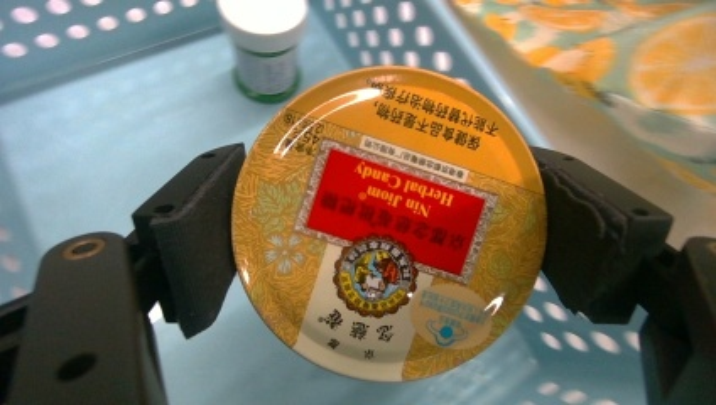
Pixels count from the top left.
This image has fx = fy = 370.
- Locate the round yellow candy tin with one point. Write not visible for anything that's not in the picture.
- [389, 225]
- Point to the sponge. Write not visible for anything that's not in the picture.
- not visible
